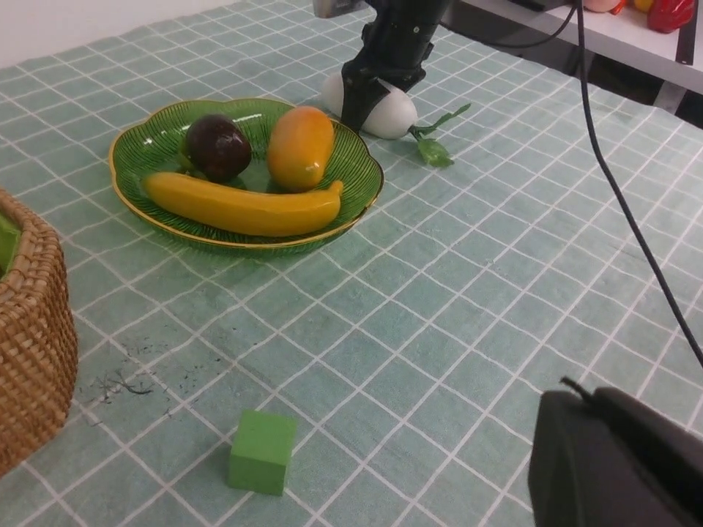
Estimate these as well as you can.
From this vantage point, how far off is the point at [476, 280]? about 57.7 centimeters
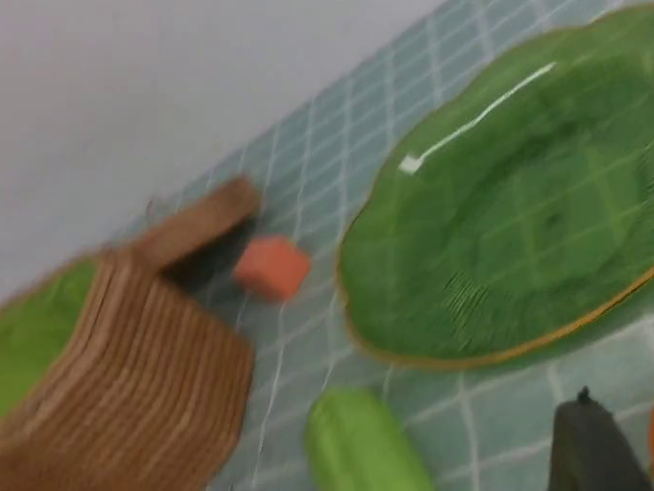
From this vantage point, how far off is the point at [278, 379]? about 56.8 centimeters
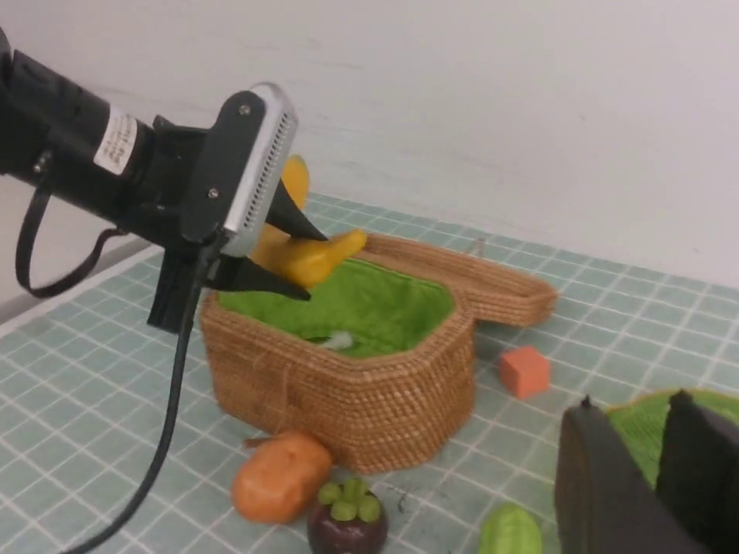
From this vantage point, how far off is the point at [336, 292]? about 78.3 centimeters
